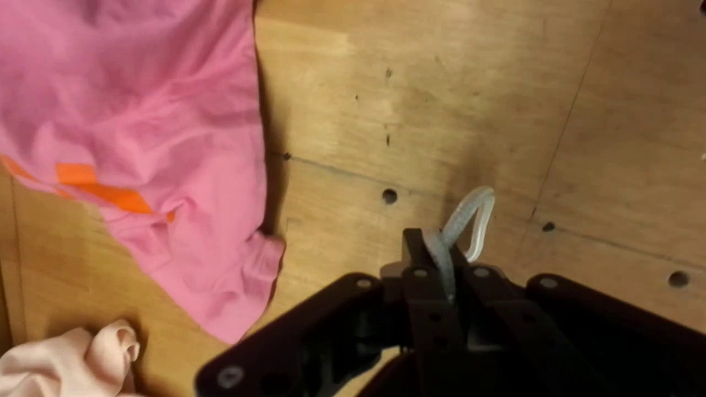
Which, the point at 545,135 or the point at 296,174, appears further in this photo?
the point at 296,174

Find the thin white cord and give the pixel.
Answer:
(465, 212)

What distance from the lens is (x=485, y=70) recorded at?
0.215 metres

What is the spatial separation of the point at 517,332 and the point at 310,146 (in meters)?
0.185

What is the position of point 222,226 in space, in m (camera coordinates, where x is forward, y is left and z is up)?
(0.244, 0.080, -0.016)

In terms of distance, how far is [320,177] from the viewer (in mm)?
257

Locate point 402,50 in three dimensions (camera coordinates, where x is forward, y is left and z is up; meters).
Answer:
(0.224, -0.026, 0.083)

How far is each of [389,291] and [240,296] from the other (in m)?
0.167

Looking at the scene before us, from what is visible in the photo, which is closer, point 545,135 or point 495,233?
point 545,135

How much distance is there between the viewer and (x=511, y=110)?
0.712ft

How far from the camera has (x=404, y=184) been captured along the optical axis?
24.3 centimetres

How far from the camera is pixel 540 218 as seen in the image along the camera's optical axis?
8.96 inches

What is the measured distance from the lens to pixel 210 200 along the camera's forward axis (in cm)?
24.9

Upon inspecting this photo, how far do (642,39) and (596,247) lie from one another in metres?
0.108

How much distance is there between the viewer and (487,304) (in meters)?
0.108

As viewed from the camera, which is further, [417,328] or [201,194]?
[201,194]

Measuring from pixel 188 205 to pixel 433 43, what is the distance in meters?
0.179

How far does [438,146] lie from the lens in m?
0.232
